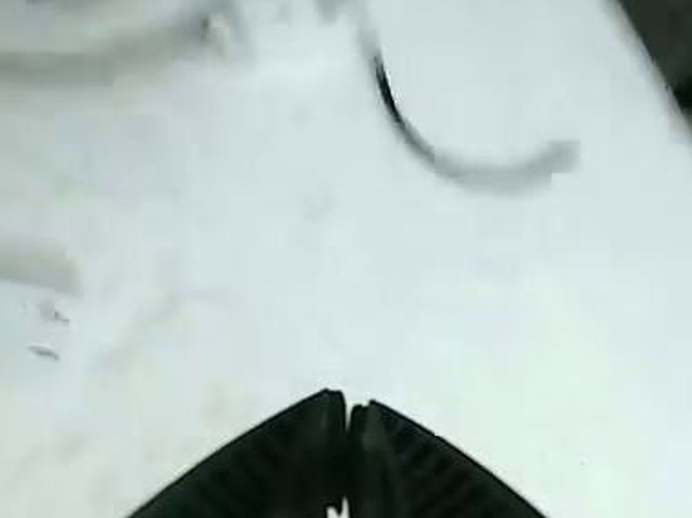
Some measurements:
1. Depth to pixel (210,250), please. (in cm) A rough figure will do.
About 32 cm from the camera.
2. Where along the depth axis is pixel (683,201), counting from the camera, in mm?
438 mm, roughly.
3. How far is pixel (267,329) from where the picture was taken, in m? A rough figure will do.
About 0.33 m from the camera.
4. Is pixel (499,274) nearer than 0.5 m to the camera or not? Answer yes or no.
Yes
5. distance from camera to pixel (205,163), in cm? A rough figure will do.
Maybe 33 cm.
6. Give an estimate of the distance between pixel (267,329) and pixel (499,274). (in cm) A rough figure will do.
The distance is about 12 cm.
